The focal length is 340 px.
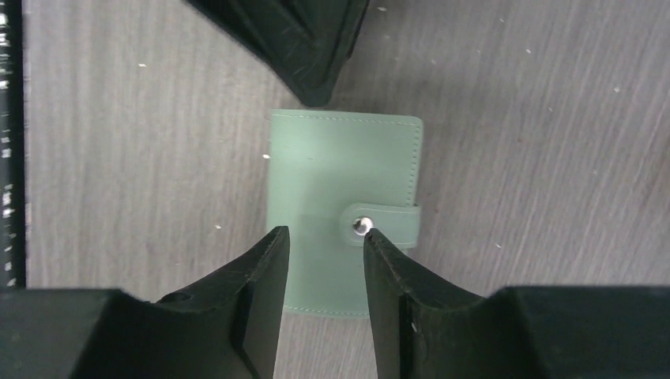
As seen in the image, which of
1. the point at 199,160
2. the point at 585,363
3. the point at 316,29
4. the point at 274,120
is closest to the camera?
the point at 585,363

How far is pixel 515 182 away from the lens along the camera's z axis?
7.47 inches

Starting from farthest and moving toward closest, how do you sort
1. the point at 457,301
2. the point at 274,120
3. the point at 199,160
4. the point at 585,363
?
the point at 199,160
the point at 274,120
the point at 457,301
the point at 585,363

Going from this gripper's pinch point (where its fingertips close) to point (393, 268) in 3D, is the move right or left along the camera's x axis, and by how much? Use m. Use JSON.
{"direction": "right", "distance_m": 0.020}

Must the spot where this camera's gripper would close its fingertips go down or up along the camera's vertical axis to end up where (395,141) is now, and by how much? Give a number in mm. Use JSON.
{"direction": "up", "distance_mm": 42}

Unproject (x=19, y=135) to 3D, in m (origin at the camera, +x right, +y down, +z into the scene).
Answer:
(-0.167, -0.031, 0.181)

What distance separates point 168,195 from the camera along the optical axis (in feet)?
0.620

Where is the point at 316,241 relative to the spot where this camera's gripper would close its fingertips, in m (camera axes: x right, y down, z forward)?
(-0.004, 0.005, 0.020)

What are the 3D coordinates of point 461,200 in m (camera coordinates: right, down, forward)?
(0.073, 0.004, 0.192)

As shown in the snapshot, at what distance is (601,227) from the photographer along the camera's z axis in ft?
0.644

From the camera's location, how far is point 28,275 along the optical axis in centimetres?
19.9

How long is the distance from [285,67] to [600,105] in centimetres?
16.8

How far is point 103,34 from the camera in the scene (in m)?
0.169

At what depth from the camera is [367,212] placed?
0.164 m

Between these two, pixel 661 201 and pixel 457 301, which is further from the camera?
pixel 661 201

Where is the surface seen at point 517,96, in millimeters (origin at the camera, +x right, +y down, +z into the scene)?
(98, -51, 179)

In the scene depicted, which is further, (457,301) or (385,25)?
(385,25)

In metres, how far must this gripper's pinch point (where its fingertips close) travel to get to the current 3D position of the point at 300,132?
0.049

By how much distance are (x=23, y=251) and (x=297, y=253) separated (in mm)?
164

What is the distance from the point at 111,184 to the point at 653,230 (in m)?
0.311

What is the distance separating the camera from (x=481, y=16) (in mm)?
170

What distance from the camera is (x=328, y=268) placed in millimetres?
172

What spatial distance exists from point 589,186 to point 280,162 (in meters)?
0.172

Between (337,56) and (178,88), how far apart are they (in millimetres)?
95

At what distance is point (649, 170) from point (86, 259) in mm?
325

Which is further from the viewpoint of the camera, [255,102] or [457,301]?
[255,102]

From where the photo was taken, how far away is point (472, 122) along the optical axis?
18.2 centimetres
